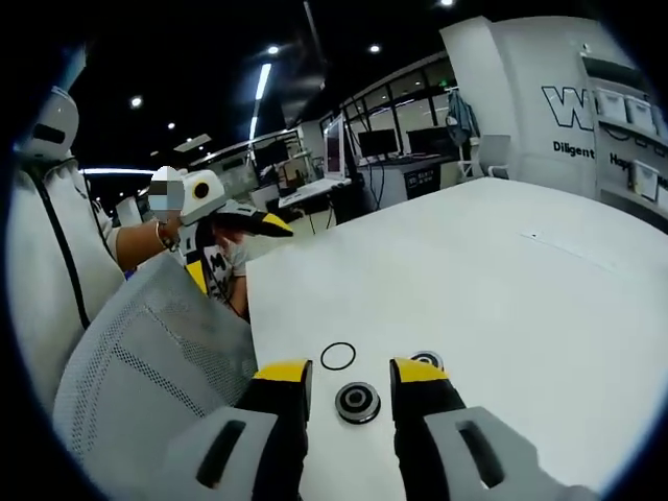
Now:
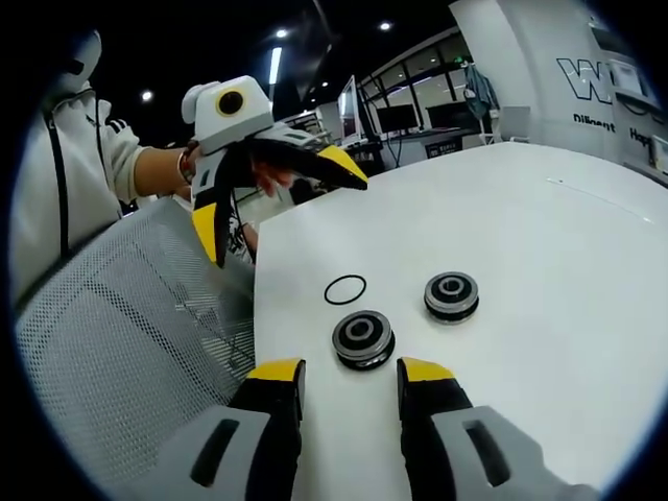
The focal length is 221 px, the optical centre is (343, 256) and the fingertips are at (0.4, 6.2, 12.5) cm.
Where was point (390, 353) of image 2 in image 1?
[378, 412]
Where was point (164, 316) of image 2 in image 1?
[186, 377]
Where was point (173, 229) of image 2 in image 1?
[175, 284]
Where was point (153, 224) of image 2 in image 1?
[156, 282]
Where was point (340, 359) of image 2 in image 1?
[341, 416]
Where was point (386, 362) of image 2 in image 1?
[376, 416]
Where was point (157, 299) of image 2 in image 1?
[173, 358]
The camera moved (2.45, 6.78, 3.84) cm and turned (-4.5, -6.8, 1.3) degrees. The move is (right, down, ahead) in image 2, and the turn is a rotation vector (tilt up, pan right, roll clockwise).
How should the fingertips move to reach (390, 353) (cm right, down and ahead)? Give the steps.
In image 1: (378, 412)
Lens distortion: too large to triangulate
Depth ≈ 13.4 cm
Right of the camera ≈ 3.2 cm
Down from the camera ≈ 6.4 cm
Offset = (right, down, depth) - fingertips = (3.2, 6.4, 13.4) - (0.4, 6.2, 12.5) = (2.8, 0.2, 0.9) cm
Would closing now pinch that exact spot? maybe
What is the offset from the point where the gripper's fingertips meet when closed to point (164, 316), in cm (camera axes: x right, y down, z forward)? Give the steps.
In image 1: (186, 377)
Lens distortion: large, but it has little effect on this depth
Corrected for the turn = (186, 377) rotated by (4.5, 6.8, -1.3) degrees = (230, 351)
Disparity in x = 230 - 164 = 66 px
Pixels from centre = 230 - 343 = -113 px
Depth = (focal length · move right - pixels from centre · move ahead) / disparity = (221 · 2.45 - (-113) · 3.84) / 66 = (541.45 - (-433.92)) / 66 = 975.37 / 66 = 14.8 cm
Right of the camera ≈ -16.4 cm
Down from the camera ≈ 5.5 cm
Offset = (right, down, depth) - fingertips = (-16.4, 5.5, 14.8) - (0.4, 6.2, 12.5) = (-16.8, -0.7, 2.3) cm
Would closing now pinch that exact spot? no
